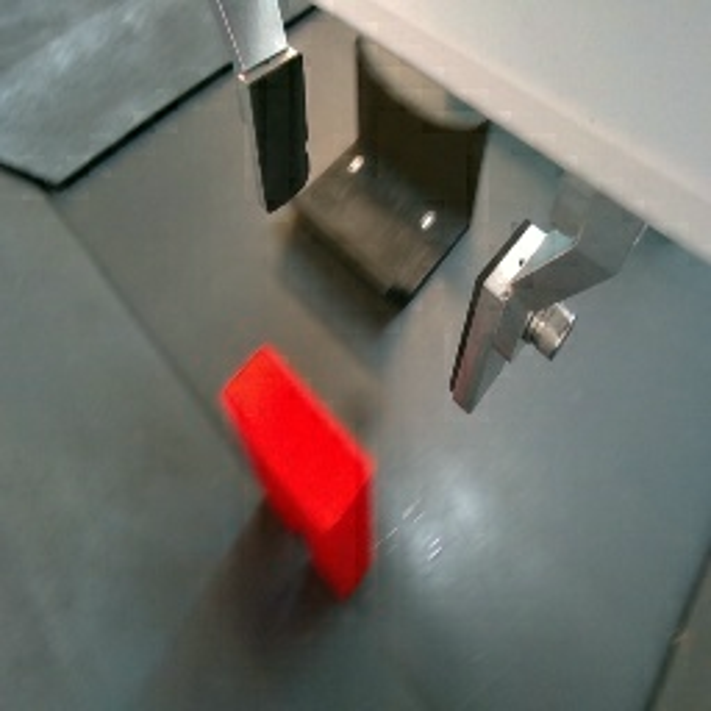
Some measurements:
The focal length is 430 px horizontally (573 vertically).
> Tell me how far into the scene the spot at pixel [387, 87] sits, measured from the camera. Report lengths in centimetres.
33.2 centimetres
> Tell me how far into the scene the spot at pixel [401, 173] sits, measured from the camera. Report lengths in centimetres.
36.4 centimetres
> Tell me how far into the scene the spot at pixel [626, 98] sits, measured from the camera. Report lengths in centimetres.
6.2 centimetres
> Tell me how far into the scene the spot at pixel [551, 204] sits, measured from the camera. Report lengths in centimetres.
35.1 centimetres
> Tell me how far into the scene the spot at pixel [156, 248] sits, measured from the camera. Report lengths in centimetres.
35.5 centimetres
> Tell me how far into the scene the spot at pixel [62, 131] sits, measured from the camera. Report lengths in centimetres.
38.7 centimetres
